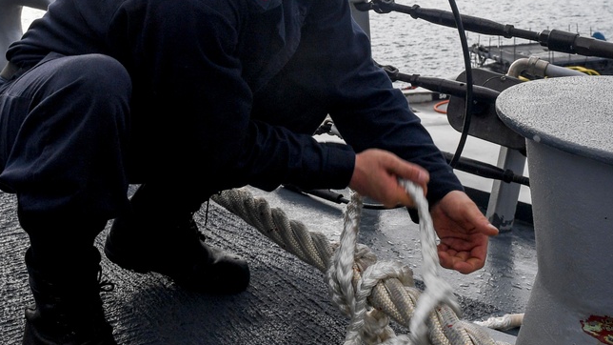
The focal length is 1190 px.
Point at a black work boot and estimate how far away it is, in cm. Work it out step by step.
Position in the image: (171, 247)
Edge pixels: (116, 218), (247, 285)
Apparent size = √((247 - 116)² + (285 - 218)²) = 147 px
True size ≈ 25.7 cm
Depth = focal length · true size / apparent size = 1190 · 25.7 / 147 = 208.0 cm
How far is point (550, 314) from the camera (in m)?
1.56
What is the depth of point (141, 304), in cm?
203.4
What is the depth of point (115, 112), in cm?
163.9
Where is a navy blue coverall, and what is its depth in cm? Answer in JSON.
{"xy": [189, 78], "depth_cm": 169.0}
